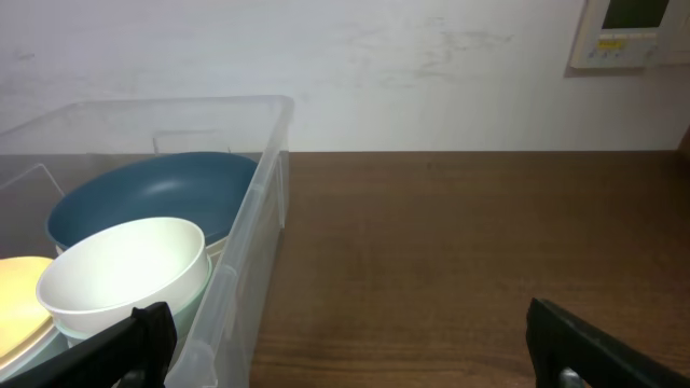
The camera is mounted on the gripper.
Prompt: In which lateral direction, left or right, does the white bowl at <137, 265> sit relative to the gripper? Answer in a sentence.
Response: For alignment with the white bowl at <137, 265>, the direction of travel is left.

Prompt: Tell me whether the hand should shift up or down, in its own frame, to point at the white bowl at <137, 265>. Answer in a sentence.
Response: To aim directly at the white bowl at <137, 265>, the end effector must shift, in its own frame, down.

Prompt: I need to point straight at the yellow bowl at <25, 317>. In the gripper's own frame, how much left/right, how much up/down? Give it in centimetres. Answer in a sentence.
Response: To line the gripper up with the yellow bowl at <25, 317> in its own frame, it should move 20.7 cm left and 9.7 cm down.

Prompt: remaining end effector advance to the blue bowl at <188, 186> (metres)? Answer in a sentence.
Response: The approach-axis offset between the TCP and the blue bowl at <188, 186> is 0.320 m.

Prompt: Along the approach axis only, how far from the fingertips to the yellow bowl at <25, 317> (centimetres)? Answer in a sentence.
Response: The forward distance from the fingertips along the gripper's pointing direction to the yellow bowl at <25, 317> is 9.8 cm.

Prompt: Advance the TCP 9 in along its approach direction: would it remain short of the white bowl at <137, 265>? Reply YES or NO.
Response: NO.

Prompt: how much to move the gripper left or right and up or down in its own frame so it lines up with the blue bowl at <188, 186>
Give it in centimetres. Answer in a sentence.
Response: In the gripper's own frame, pointing the fingers straight at the blue bowl at <188, 186> calls for a shift of 19.2 cm left and 10.1 cm down.

